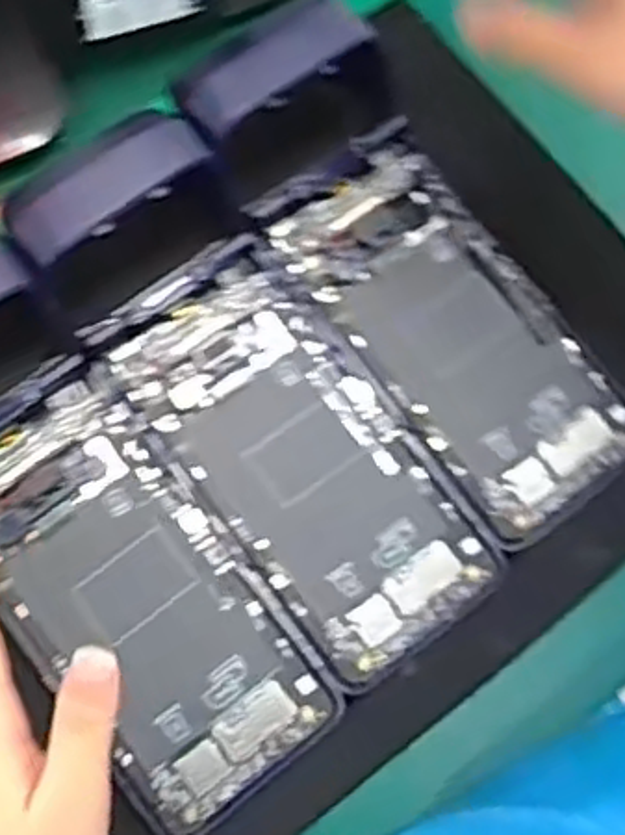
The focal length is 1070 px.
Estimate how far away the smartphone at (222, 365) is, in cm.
39.7
